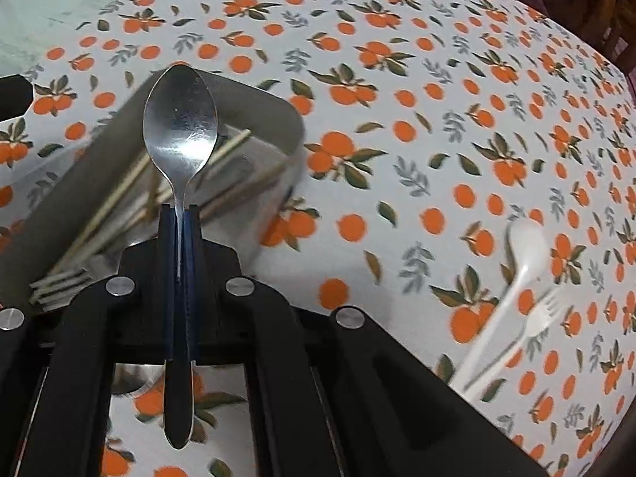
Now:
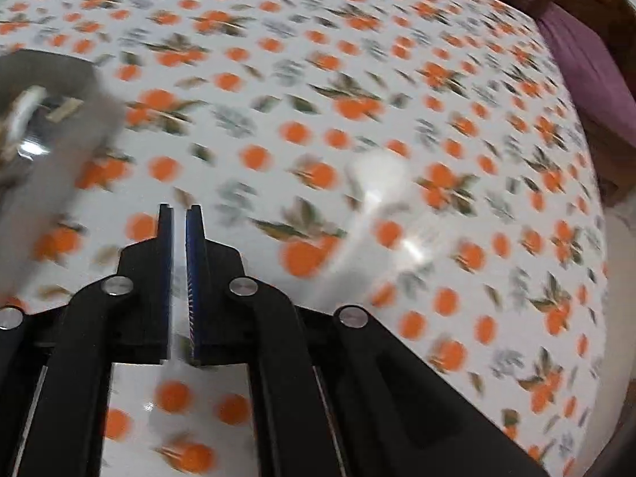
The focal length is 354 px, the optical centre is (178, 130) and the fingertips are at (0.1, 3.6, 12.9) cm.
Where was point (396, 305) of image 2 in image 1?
[520, 366]
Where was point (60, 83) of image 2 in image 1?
[233, 114]
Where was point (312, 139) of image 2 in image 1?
[477, 203]
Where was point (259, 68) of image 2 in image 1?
[429, 118]
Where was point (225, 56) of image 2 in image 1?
[396, 100]
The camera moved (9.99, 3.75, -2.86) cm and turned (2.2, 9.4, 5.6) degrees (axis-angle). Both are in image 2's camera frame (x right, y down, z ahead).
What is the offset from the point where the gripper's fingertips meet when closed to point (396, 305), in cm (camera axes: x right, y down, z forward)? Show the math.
Match in image 1: (520, 366)
Lens distortion: too large to triangulate
Depth ≈ 17.2 cm
Right of the camera ≈ 13.8 cm
Down from the camera ≈ 11.1 cm
Offset = (right, down, depth) - fingertips = (13.8, 11.1, 17.2) - (0.1, 3.6, 12.9) = (13.7, 7.5, 4.3) cm
Would closing now pinch that exact spot? no
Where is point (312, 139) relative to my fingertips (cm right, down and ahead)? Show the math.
Match in image 1: (477, 203)
Lens distortion: too large to triangulate
Depth ≈ 26.0 cm
Right of the camera ≈ 10.4 cm
Down from the camera ≈ 0.7 cm
Offset = (right, down, depth) - fingertips = (10.4, 0.7, 26.0) - (0.1, 3.6, 12.9) = (10.3, -2.9, 13.1) cm
Would closing now pinch that exact spot? no
